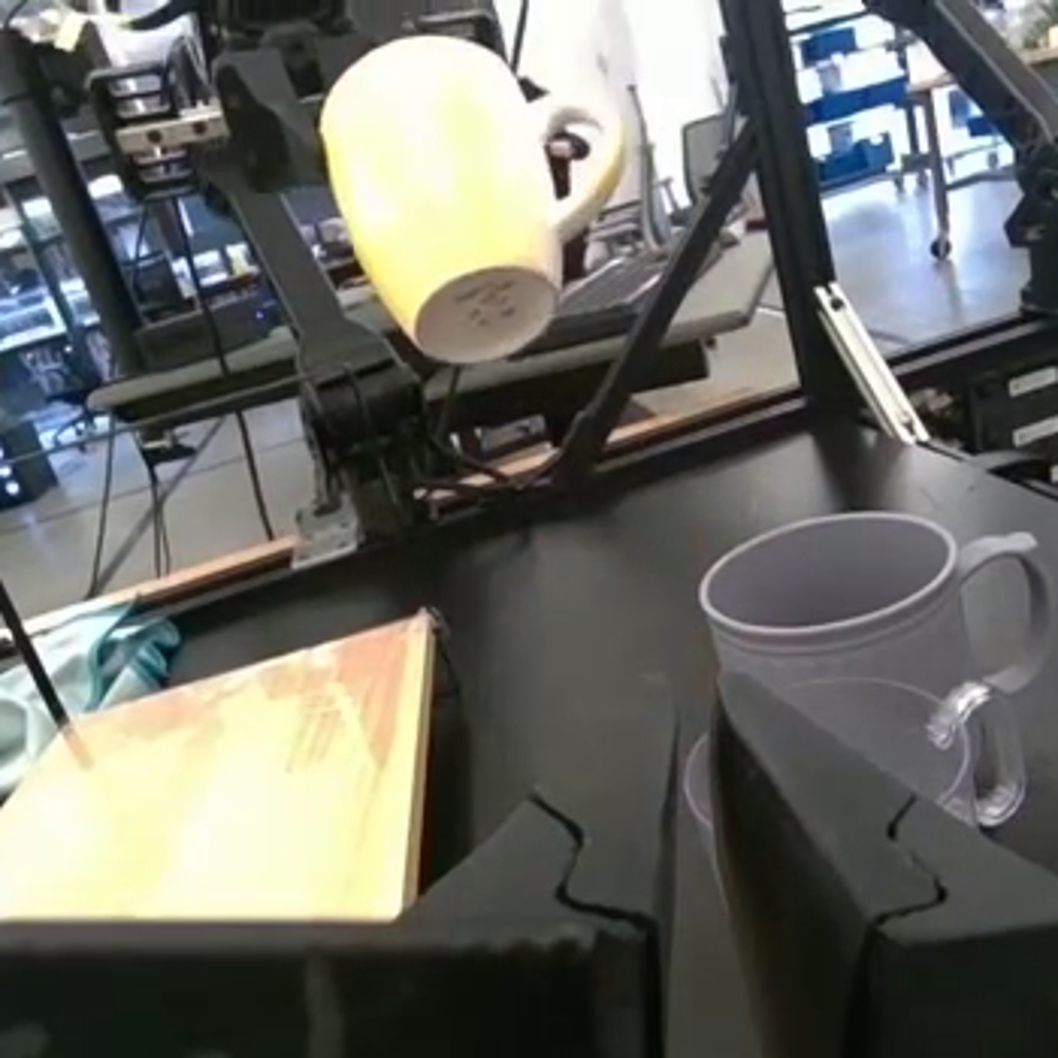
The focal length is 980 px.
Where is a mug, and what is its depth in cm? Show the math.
Location: (464, 225)
Opposite edges: (321, 136), (561, 250)
Span in pixels = sqrt((561 - 321)^2 + (250 - 136)^2) = 266 px
Physical span ≈ 10.4 cm
Depth = focal length * physical span / span in pixels = 980 * 10.4 / 266 = 38.3 cm
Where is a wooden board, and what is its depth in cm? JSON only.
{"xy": [216, 802], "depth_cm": 40.0}
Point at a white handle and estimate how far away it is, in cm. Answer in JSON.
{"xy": [572, 213], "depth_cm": 37.8}
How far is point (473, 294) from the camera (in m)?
0.35
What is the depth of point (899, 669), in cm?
29.4
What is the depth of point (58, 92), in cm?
112.0
